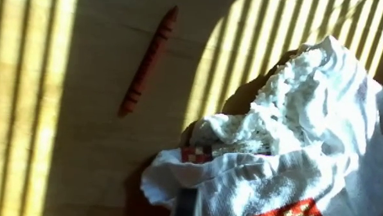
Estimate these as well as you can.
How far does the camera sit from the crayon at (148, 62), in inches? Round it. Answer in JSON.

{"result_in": 14}

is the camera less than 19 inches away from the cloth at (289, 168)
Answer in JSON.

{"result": true}

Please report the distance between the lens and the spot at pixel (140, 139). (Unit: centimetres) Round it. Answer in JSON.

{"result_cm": 38}

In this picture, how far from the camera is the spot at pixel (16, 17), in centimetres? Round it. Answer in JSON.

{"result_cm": 33}

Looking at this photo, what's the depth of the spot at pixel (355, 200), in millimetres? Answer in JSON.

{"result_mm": 363}

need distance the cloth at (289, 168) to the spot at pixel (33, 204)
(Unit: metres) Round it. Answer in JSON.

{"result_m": 0.20}

